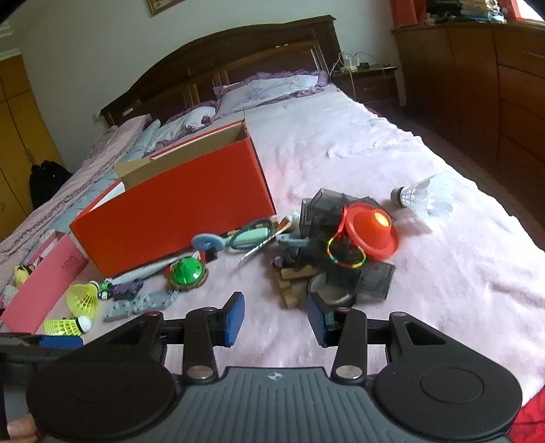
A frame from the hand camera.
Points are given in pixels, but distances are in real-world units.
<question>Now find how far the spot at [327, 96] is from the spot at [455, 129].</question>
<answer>0.832 meters</answer>
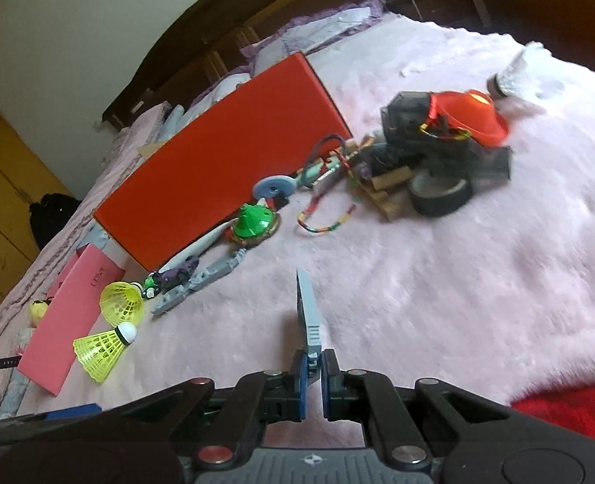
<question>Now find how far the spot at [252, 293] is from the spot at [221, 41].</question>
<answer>1.980 meters</answer>
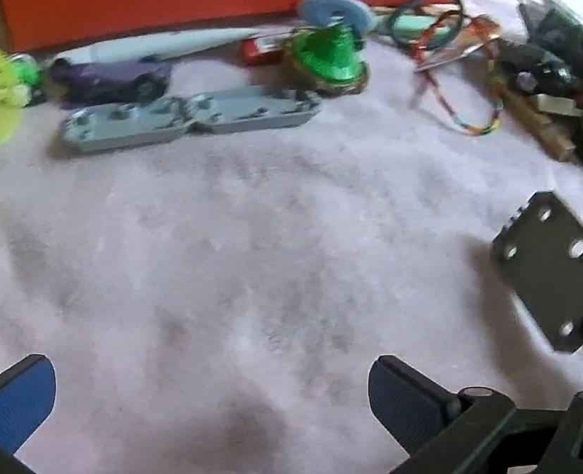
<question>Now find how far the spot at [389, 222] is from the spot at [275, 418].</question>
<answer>0.108 meters</answer>
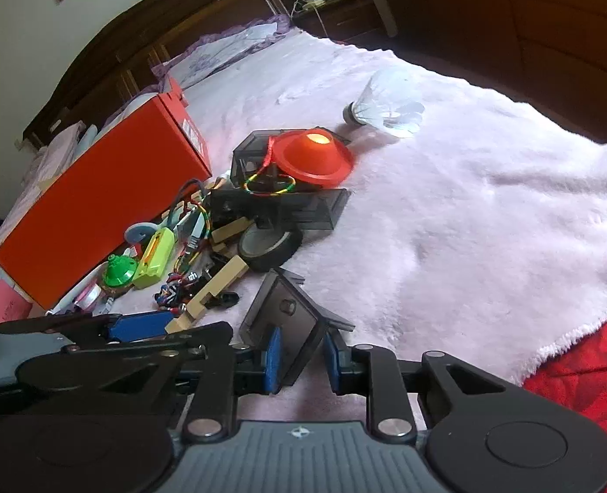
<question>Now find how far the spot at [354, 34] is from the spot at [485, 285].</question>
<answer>1.744 meters</answer>
